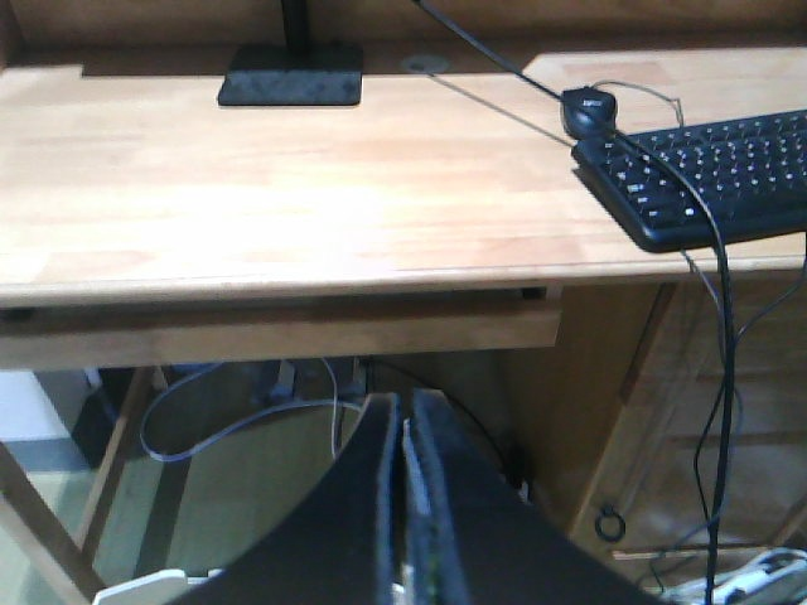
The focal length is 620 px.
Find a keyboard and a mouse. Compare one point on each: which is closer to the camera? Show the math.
Keyboard: pixel (744, 164), depth ~ 62.1 cm
Mouse: pixel (598, 120), depth ~ 69.9 cm
Compare the depths: 62.1 < 69.9
Closer to the camera: keyboard
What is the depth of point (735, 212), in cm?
57.4
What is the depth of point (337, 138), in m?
0.722
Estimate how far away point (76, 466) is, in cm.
126.6
